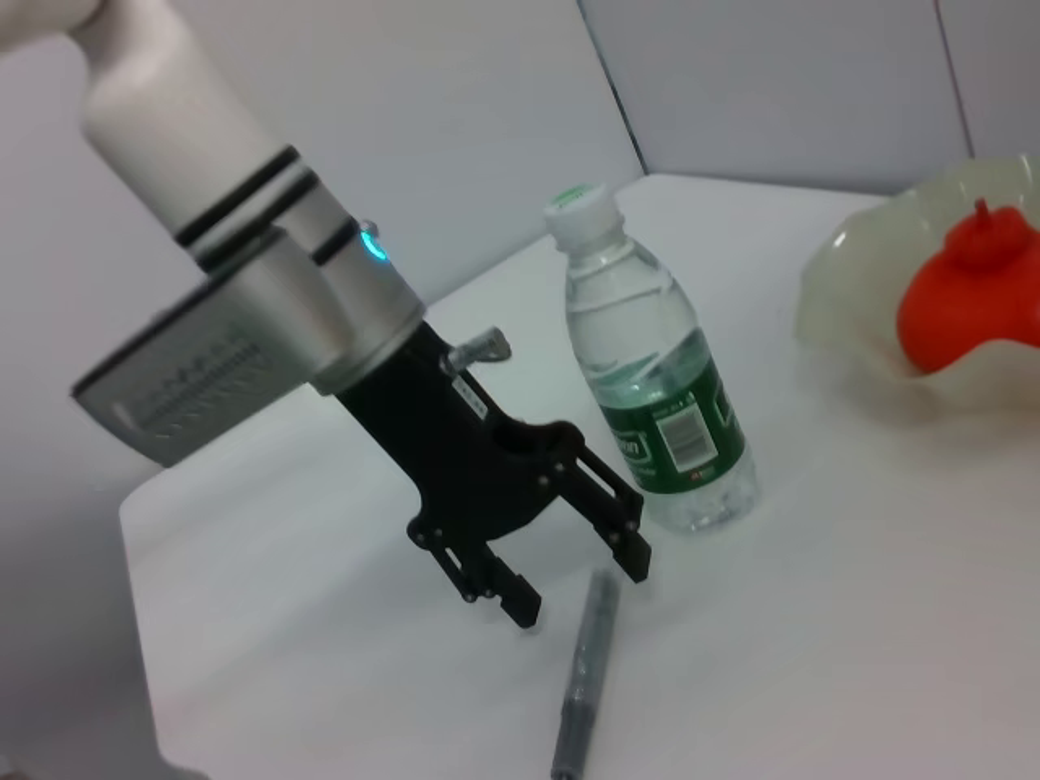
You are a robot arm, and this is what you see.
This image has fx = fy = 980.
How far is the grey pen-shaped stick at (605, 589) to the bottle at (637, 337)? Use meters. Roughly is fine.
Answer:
Roughly 0.12 m.
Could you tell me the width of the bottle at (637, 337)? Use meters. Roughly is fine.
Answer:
Somewhere near 0.06 m.
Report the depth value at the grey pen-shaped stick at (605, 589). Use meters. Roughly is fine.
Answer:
Roughly 0.47 m.
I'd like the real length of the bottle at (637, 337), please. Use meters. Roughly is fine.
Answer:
I make the bottle at (637, 337) about 0.18 m.
